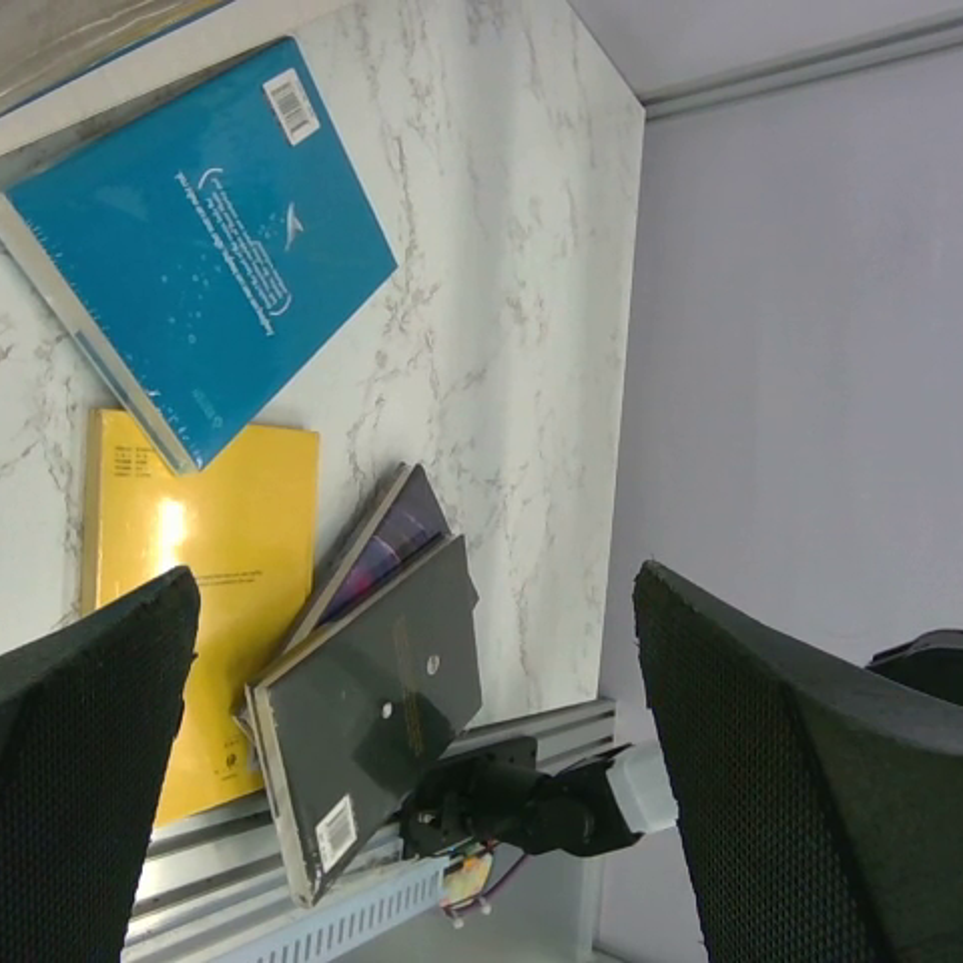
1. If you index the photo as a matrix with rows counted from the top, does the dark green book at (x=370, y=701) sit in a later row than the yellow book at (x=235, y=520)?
yes
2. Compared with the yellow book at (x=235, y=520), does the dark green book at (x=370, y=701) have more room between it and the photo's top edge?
yes
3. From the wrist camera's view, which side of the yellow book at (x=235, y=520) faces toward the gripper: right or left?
right
